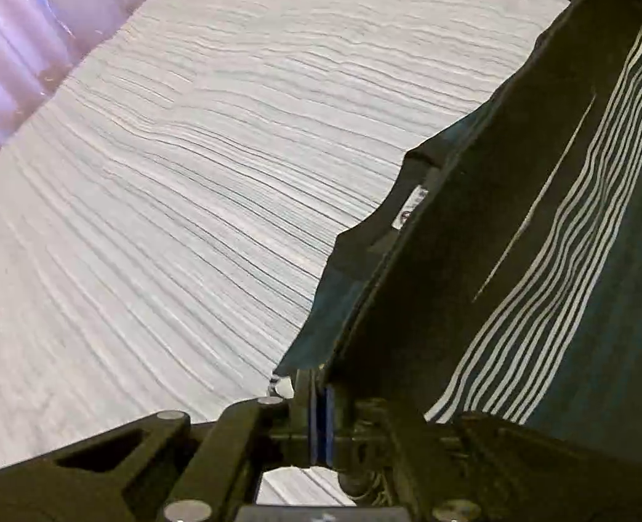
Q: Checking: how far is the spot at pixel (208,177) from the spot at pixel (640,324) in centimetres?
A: 50.9 centimeters
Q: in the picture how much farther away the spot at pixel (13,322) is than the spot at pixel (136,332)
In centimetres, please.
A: 8.8 centimeters
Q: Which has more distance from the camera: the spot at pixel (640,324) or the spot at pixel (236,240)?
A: the spot at pixel (236,240)
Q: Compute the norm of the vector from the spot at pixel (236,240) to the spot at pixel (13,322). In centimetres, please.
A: 39.0 centimeters
